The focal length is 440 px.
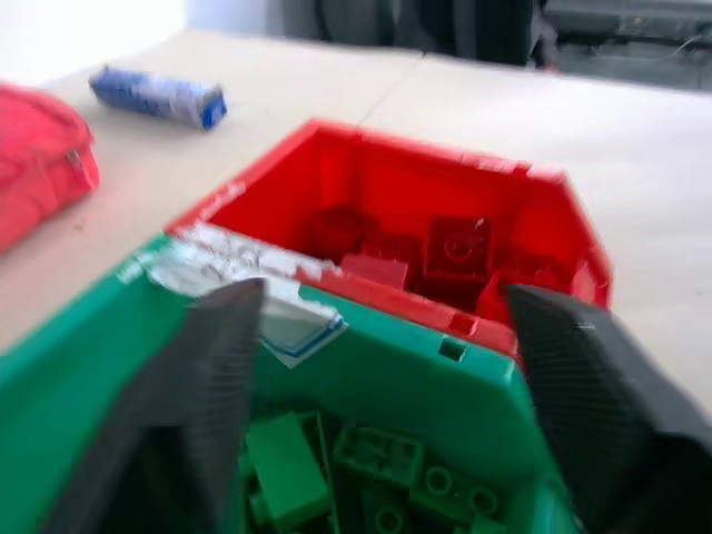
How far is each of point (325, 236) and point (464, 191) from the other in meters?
0.078

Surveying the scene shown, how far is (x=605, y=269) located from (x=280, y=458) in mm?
173

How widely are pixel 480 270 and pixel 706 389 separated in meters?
0.128

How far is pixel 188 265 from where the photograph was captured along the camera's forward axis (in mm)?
163

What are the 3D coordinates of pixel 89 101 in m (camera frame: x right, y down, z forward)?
(-0.291, -0.183, 0.477)

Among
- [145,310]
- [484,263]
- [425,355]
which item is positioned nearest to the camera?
[425,355]

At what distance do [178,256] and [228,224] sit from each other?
4.0 centimetres

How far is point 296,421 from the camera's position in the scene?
16.1cm

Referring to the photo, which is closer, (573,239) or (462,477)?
(462,477)

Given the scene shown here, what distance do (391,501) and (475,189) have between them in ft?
0.487

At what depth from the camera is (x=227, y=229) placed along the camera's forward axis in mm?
201

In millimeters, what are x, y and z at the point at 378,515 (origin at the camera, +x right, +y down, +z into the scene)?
(9, 88, 155)

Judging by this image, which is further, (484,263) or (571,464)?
(484,263)

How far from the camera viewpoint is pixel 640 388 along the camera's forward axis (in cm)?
6.1

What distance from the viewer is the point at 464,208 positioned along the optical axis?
9.08 inches

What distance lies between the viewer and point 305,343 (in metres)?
0.155

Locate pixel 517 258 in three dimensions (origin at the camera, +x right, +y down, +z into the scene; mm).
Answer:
(83, -5, 222)

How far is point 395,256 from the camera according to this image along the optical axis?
0.221 m

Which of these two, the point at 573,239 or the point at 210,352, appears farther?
the point at 573,239

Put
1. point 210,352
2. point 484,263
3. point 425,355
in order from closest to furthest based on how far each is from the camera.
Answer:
1. point 210,352
2. point 425,355
3. point 484,263

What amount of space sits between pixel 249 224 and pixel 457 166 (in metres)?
0.108

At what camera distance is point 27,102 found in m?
0.313

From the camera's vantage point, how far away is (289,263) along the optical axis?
0.528 feet
